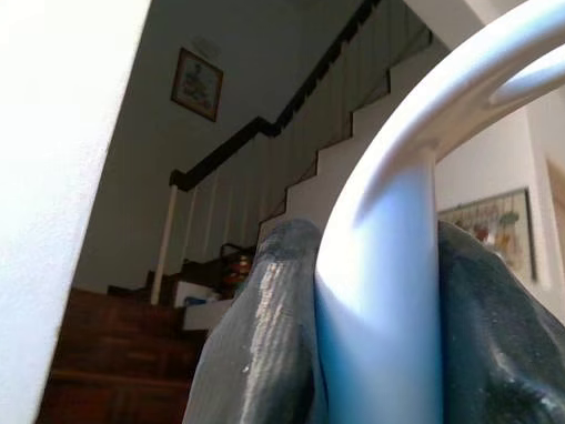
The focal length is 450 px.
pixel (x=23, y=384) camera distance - 17.6 in
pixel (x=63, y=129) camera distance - 21.6 in
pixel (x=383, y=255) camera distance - 2.7 in
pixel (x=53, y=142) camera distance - 21.2 in
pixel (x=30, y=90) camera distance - 21.2 in
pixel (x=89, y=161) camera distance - 22.1 in
